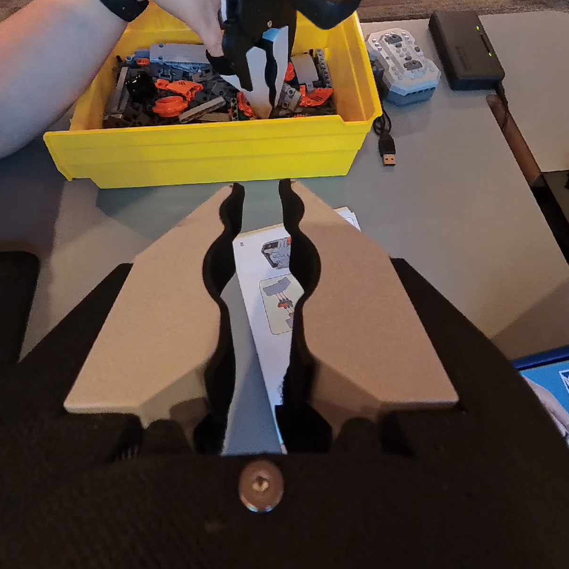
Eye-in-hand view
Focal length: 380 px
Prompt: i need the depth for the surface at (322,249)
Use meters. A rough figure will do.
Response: 0.10 meters

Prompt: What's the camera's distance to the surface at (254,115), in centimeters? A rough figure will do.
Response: 40 centimeters

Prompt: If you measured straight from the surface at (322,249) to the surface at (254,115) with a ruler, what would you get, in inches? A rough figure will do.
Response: 14 inches

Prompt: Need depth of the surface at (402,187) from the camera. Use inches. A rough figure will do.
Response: 16 inches

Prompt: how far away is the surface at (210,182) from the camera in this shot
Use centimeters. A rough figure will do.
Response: 39 centimeters

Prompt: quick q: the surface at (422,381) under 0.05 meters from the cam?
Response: no

